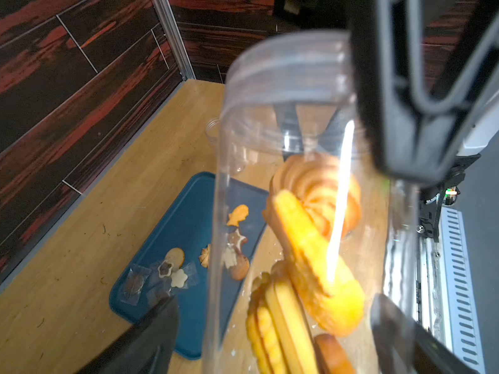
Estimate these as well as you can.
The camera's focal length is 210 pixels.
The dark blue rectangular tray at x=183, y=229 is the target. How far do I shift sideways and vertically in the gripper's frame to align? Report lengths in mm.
left 191; down 186
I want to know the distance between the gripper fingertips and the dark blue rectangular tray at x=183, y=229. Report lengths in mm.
402
